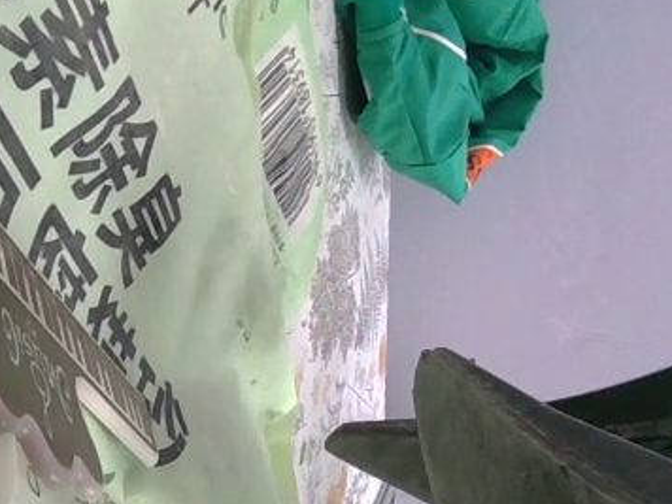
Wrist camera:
What is the depth value of the surface at 382,450?
25.7 centimetres
What is the depth value of the surface at 393,155?
53.5 centimetres
What is the depth value of the surface at 219,469?
22.0 centimetres
What is the depth value of the surface at 555,268?
77.0 centimetres
What is the depth value of the surface at 89,503?
20.4 centimetres
What is the depth value of the surface at 608,265?
76.2 centimetres
Tell me the distance from the viewpoint to the surface at 616,201.
75.5 centimetres
What's the straight distance from the surface at 608,265 over to the surface at 382,450?
55.4 centimetres
